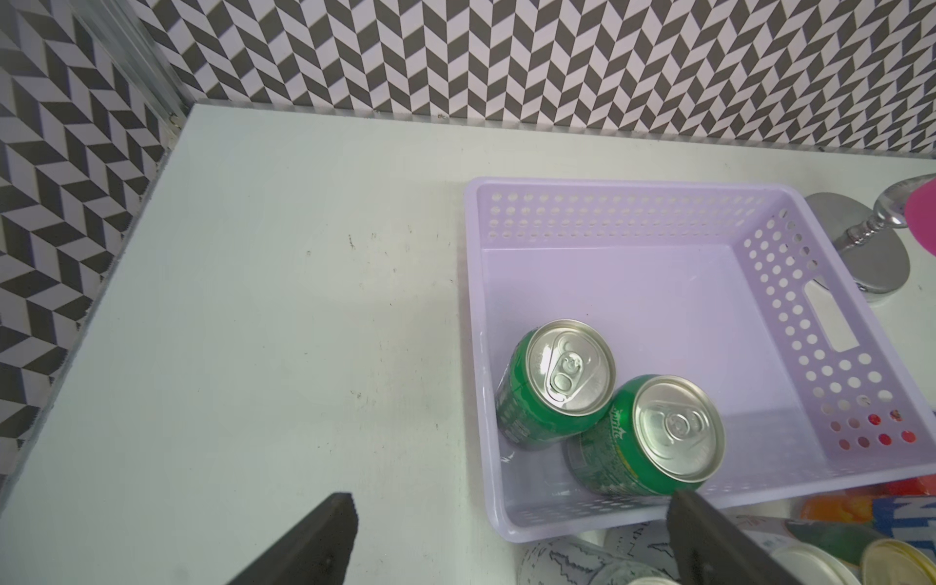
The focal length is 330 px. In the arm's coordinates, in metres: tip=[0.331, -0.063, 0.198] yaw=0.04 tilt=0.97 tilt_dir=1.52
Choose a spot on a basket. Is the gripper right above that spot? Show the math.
Basket: pixel (622, 213)
Going straight down, the gripper lands at: (462, 499)
Offset right in the picture ≈ 0.151 m
Offset up in the picture ≈ 0.240 m
Picture right, in the arm's axes = (cos(yaw), sin(yaw)) = (cos(0.04), sin(0.04)) = (0.999, 0.040)
Picture up, in the arm's axes = (-sin(yaw), cos(yaw)) = (-0.040, 0.999)
Move = offset right × picture right + offset up × picture up = 0.151 × (0.999, 0.040) + 0.240 × (-0.040, 0.999) = (0.141, 0.246) m
Goal = tip + move = (0.331, -0.063) + (0.141, 0.246) = (0.472, 0.183) m
Distance to move = √(0.141² + 0.246²) = 0.284 m
Lined up (within 0.02 m)? 0.284 ≥ 0.02, so no
